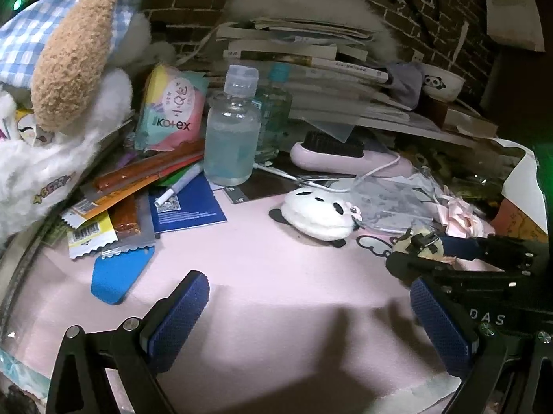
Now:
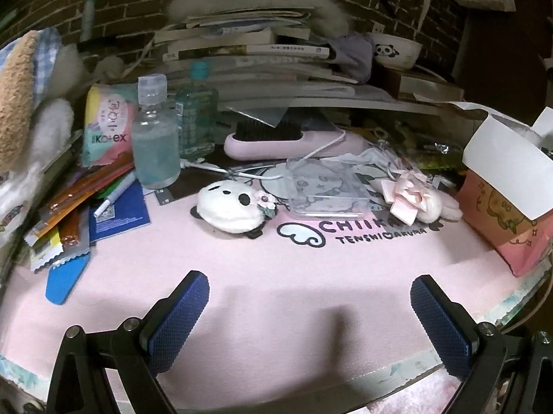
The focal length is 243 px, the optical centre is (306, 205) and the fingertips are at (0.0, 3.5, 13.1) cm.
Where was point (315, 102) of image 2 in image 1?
[376, 124]
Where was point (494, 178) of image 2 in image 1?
[530, 209]
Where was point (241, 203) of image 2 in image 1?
[337, 212]
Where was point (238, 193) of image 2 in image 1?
[331, 202]
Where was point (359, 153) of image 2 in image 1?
[408, 177]
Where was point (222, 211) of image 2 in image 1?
[320, 217]
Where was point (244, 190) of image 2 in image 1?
[336, 200]
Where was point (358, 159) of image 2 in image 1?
[407, 182]
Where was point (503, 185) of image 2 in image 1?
[537, 215]
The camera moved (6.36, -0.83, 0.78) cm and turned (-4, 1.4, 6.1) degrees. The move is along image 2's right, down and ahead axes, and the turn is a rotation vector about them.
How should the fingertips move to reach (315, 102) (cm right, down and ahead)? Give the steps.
Same point in image 1: (376, 124)
Lens distortion: too large to triangulate
Depth: about 30.5 cm
Right of the camera: about 1.2 cm
Down from the camera: about -13.8 cm
From the fingertips = (right, down, depth) - fingertips = (1.2, -13.8, 30.5) - (0.0, 3.5, 13.1) = (1.2, -17.3, 17.4) cm
Would closing now pinch that exact spot? no
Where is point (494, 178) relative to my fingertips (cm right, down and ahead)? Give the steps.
Same point in image 1: (530, 209)
Lens distortion: too large to triangulate
Depth: about 18.4 cm
Right of the camera: about 18.3 cm
Down from the camera: about -2.7 cm
From the fingertips = (right, down, depth) - fingertips = (18.3, -2.7, 18.4) - (0.0, 3.5, 13.1) = (18.3, -6.2, 5.3) cm
Would closing now pinch that exact spot? no
